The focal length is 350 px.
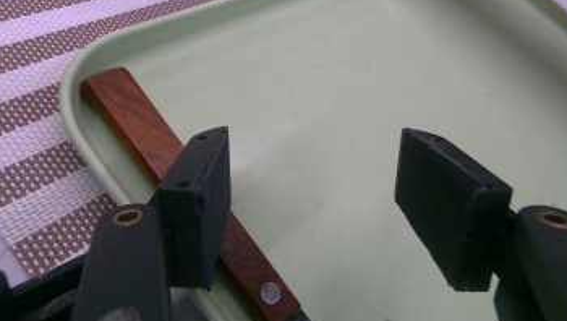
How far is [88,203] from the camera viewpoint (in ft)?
0.35

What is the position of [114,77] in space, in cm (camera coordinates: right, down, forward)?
(-5.7, -2.8, 11.6)

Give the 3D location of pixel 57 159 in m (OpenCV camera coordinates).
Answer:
(-0.072, 0.000, 0.111)

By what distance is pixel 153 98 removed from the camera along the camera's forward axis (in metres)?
0.13

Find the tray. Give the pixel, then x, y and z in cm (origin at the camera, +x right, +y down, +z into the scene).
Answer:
(387,54), at (5.9, -6.1, 19.9)

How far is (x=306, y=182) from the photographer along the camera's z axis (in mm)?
138

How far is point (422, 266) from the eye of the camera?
0.453ft

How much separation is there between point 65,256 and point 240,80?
92 mm

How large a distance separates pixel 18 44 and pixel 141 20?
47 mm

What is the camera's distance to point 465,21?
254 millimetres

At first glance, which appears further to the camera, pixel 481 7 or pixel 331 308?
pixel 481 7

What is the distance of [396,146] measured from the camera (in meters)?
0.17

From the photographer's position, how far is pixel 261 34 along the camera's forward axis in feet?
0.55

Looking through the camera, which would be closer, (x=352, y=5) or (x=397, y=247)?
(x=397, y=247)

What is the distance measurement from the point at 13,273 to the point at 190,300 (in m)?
0.05

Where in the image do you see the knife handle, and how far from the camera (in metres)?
(136, 119), 0.112 metres

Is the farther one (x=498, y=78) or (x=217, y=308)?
(x=498, y=78)

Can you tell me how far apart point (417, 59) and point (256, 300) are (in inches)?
6.70

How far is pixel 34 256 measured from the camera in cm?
9.6
